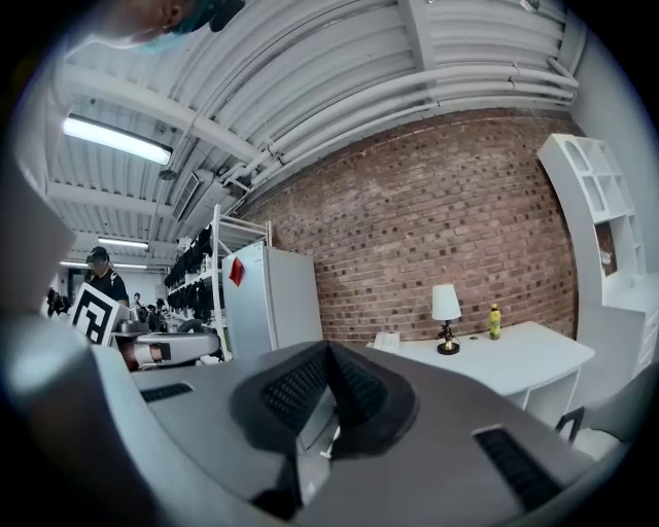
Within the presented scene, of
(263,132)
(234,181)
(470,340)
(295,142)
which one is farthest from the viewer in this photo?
(234,181)

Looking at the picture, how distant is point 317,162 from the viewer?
4.938ft

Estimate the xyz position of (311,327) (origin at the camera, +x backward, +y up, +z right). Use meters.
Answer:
(-1.128, -0.484, -0.162)

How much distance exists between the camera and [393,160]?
3.720 ft

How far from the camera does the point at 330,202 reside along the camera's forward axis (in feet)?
4.516

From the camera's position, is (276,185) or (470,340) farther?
(276,185)

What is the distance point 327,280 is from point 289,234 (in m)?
0.653

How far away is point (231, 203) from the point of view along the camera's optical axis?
1947 mm

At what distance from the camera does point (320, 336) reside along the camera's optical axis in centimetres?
121.2

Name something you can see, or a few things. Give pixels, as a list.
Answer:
- desk (505, 359)

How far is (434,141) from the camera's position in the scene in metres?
0.982

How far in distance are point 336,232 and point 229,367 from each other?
51.41 inches

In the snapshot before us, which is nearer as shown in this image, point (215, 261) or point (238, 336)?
point (238, 336)

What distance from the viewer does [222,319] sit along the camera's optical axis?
100.8 cm

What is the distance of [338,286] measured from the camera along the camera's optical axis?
1.274 metres

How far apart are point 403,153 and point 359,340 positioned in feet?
5.245

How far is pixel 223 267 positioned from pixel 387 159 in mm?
1606

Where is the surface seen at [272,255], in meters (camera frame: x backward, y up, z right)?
(-0.914, 0.052, -0.369)
